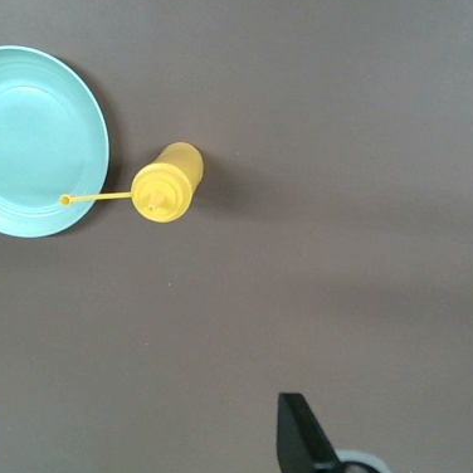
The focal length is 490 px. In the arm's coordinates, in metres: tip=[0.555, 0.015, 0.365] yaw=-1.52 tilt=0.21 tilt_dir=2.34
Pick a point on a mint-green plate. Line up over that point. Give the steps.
Mint-green plate: pixel (19, 130)
Going straight down, the gripper lands at: (213, 195)
Gap right in the image ≈ -0.210 m
Gap up in the image ≈ 0.069 m
Image right, in the arm's axes = (cos(yaw), sin(yaw)) = (cos(-1.52), sin(-1.52)) = (0.051, -0.999)
Image up, in the arm's axes = (-sin(yaw), cos(yaw)) = (0.999, 0.051)
Move = gap right · image right + gap up · image up = -0.210 · (0.051, -0.999) + 0.069 · (0.999, 0.051) = (0.058, 0.213) m
Goal = tip + move = (0.555, 0.015) + (0.058, 0.213) = (0.613, 0.228) m
Distance to move = √(0.058² + 0.213²) = 0.221 m
Already lined up (within 0.02 m)? 0.221 ≥ 0.02, so no
